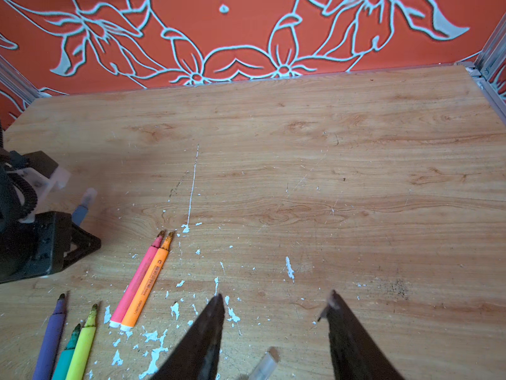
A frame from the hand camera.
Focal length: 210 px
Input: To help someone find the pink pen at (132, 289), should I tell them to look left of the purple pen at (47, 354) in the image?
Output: no
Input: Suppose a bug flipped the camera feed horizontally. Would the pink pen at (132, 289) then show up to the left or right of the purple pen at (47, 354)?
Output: left
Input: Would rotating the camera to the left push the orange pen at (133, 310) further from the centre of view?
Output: no
